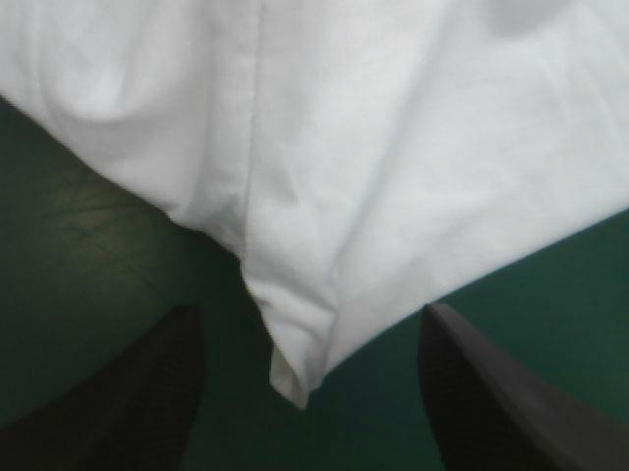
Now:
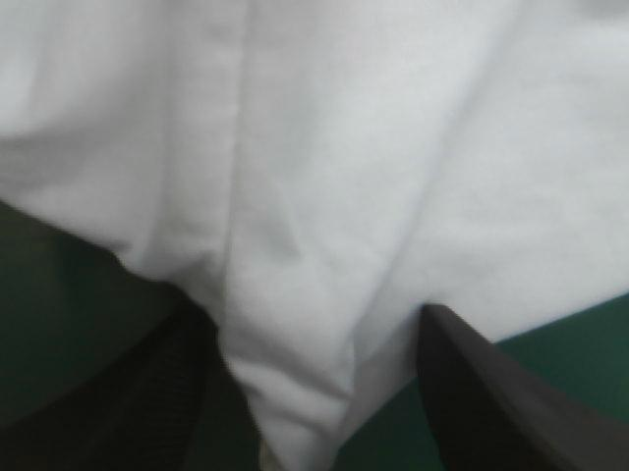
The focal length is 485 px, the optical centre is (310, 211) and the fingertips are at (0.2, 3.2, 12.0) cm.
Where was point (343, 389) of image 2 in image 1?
[331, 302]
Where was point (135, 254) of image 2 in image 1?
[181, 210]
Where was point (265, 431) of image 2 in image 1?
[274, 334]
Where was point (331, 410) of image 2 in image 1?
[322, 318]
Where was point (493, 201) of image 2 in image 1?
[443, 173]
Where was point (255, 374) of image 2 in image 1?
[267, 290]
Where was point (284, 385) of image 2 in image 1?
[288, 297]
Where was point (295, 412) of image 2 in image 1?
[296, 318]
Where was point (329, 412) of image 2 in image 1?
[321, 319]
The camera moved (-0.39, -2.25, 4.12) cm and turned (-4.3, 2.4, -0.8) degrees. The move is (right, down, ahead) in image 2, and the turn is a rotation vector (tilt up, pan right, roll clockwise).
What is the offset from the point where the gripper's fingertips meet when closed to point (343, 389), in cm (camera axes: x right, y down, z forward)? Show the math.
Match in image 1: (331, 302)
Lens distortion: small
Without the rotation = (331, 302) rotated by (4.3, -2.4, 0.8) degrees = (310, 265)
Shift in y = 265 - 389 = -124 px
Pixels from centre = 265 - 211 = 54 px
Depth = (focal length * move down - pixels from centre * move ahead) / shift = (485 * (-2.25) - 54 * 4.12) / (-124) = (-1091.25 - 222.48) / (-124) = -1313.73 / (-124) = 10.6 cm
Right of the camera = (x - centre x) * depth / focal length = (343 - 310) * 10.6 / 485 = 0.7 cm
Down from the camera = (y - centre y) * depth / focal length = (389 - 211) * 10.6 / 485 = 3.9 cm
Offset = (right, down, depth) - fingertips = (0.7, 3.9, 10.6) - (0.2, 3.2, 12.0) = (0.5, 0.7, -1.4) cm
Between the fingers? yes
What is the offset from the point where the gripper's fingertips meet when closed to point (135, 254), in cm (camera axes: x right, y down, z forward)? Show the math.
Match in image 1: (181, 210)
Lens distortion: small
Without the rotation = (181, 210) rotated by (4.3, -2.4, 0.8) degrees = (159, 171)
Shift in y = 171 - 254 = -83 px
Pixels from centre = 171 - 211 = -40 px
Depth = (focal length * move down - pixels from centre * move ahead) / shift = (485 * (-2.25) - (-40) * 4.12) / (-83) = (-1091.25 - (-164.8)) / (-83) = -926.45 / (-83) = 11.2 cm
Right of the camera = (x - centre x) * depth / focal length = (135 - 310) * 11.2 / 485 = -4.0 cm
Down from the camera = (y - centre y) * depth / focal length = (254 - 211) * 11.2 / 485 = 1.0 cm
Offset = (right, down, depth) - fingertips = (-4.0, 1.0, 11.2) - (0.2, 3.2, 12.0) = (-4.2, -2.2, -0.8) cm
Between the fingers? no
